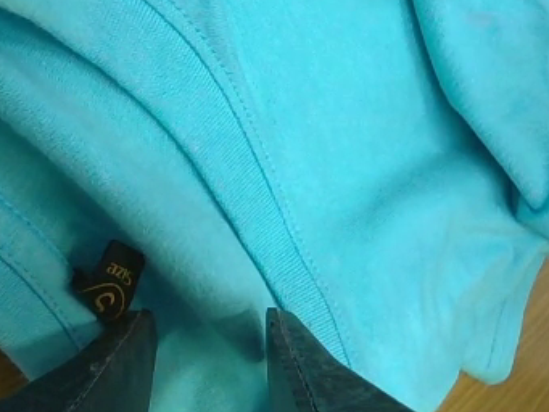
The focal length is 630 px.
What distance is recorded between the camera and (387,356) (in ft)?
0.65

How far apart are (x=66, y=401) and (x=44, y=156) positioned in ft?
0.17

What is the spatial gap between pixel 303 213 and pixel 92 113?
0.230 ft

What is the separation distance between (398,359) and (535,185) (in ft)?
0.27

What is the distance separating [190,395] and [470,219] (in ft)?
0.40

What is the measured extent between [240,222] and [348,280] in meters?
0.05

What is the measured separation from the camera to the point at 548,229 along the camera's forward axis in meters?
0.25

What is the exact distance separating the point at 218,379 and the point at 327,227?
0.05 metres

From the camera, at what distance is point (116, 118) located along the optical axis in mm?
123

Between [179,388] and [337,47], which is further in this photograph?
[337,47]

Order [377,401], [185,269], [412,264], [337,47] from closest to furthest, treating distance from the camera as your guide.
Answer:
[377,401], [185,269], [337,47], [412,264]

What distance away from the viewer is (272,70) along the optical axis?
0.519ft

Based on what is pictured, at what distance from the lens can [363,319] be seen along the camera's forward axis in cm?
18.9

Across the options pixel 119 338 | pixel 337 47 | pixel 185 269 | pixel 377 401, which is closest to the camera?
pixel 377 401

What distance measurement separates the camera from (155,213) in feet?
0.43

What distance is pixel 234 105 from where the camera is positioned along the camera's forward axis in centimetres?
14.4

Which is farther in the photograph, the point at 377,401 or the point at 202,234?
the point at 202,234

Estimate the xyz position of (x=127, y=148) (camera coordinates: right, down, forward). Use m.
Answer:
(-0.029, -0.011, 0.124)

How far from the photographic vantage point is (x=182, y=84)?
5.24 inches

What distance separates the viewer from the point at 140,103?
0.13 meters

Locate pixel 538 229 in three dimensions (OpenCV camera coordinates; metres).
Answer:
(0.101, 0.009, 0.247)

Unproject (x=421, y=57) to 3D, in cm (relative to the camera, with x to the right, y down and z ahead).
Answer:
(4.5, -4.6, 20.2)

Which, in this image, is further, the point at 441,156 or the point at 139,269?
the point at 441,156
